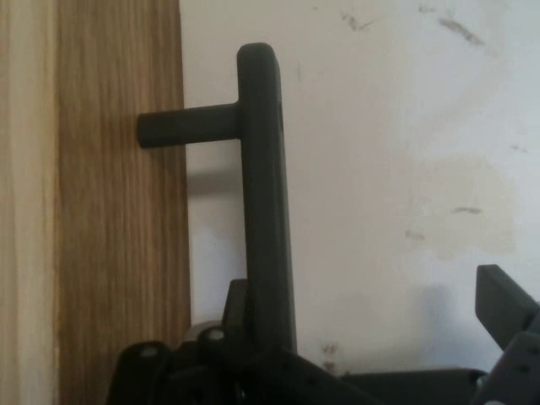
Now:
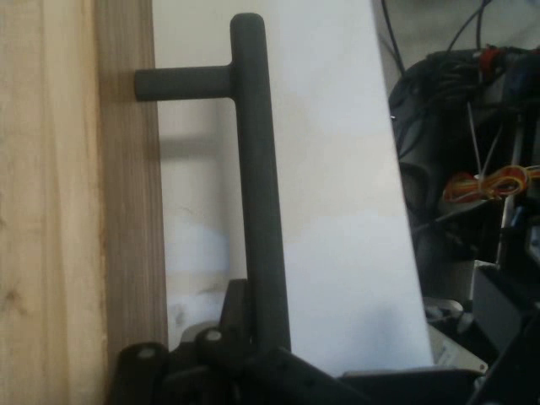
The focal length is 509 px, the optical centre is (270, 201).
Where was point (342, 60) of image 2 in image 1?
out of view
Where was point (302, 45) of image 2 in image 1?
out of view
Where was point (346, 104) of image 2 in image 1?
out of view
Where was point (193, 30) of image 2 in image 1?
out of view
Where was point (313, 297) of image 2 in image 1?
out of view
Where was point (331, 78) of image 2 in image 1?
out of view
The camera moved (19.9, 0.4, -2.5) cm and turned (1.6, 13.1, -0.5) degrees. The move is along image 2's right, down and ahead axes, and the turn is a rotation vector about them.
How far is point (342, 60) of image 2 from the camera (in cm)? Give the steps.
Match in image 1: out of view, so can't triangulate
Estimated depth ≈ 29.4 cm
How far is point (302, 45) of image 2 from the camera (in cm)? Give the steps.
Match in image 1: out of view, so can't triangulate
Estimated depth ≈ 29.6 cm
